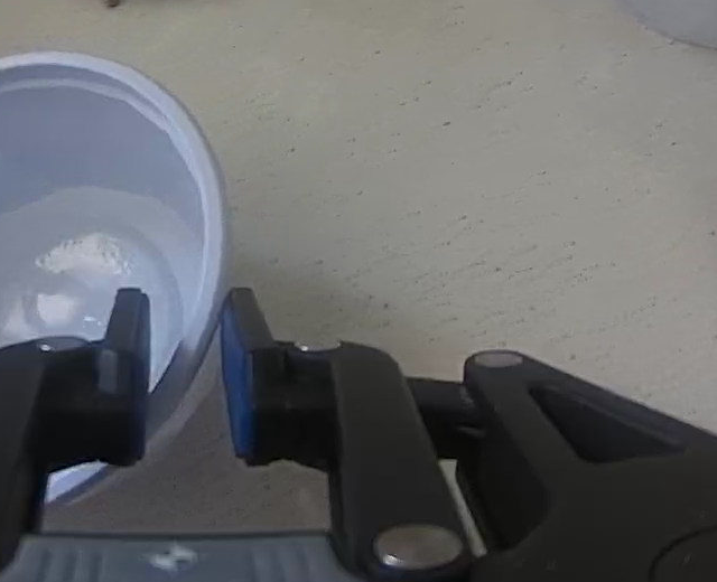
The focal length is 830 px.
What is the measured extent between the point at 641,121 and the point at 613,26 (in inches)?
1.50

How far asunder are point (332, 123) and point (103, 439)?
0.548ft

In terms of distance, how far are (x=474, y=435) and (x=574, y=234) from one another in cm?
13.7

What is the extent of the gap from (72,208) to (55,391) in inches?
4.21

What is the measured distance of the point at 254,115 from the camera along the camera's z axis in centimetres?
25.0

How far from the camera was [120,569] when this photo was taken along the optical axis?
0.057m

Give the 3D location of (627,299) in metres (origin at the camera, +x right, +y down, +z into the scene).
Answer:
(0.070, 0.005, 0.208)

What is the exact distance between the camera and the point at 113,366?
0.328 feet

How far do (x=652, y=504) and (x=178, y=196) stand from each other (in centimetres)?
12.7

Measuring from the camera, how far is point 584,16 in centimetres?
24.9

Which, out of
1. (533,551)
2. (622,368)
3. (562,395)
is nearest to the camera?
(533,551)

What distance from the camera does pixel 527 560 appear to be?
0.202ft

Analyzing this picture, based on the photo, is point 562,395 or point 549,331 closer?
point 562,395

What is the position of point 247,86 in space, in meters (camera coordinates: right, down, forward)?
(-0.035, -0.065, 0.256)

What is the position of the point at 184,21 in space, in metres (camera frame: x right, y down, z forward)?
(-0.060, -0.094, 0.273)

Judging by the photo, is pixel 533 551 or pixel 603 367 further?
pixel 603 367

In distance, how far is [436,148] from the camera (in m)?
0.236

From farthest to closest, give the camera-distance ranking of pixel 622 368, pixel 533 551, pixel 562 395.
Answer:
1. pixel 622 368
2. pixel 562 395
3. pixel 533 551

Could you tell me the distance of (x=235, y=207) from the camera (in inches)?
9.31

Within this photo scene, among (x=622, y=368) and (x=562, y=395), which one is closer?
(x=562, y=395)

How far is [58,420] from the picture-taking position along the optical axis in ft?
0.290

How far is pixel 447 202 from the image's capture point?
228 millimetres

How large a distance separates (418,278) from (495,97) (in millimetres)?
63
